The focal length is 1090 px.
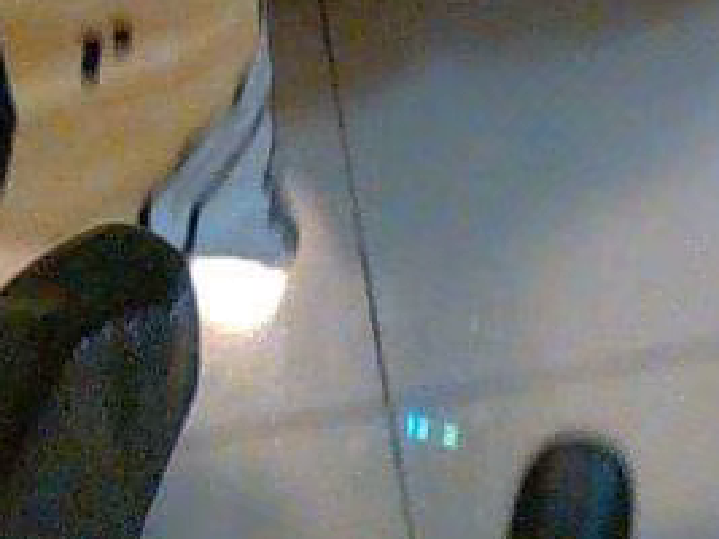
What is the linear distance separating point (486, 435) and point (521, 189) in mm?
145

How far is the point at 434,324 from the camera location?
645 mm

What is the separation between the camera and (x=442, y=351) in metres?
0.64

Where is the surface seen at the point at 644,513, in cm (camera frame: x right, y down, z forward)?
(16.4, 14.1, 63.0)

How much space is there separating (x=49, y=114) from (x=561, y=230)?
0.43 meters

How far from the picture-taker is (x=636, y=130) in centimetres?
62.8

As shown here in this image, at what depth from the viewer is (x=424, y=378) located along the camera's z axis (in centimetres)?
64.5

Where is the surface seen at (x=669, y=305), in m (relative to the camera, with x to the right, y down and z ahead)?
(0.178, 0.021, 0.623)

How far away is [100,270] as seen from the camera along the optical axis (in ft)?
0.30

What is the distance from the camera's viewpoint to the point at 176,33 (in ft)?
0.82

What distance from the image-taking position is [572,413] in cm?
63.3

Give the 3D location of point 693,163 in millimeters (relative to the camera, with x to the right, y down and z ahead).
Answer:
(194, -63, 622)

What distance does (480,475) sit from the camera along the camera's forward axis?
2.102 ft

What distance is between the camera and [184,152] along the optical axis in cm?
29.7
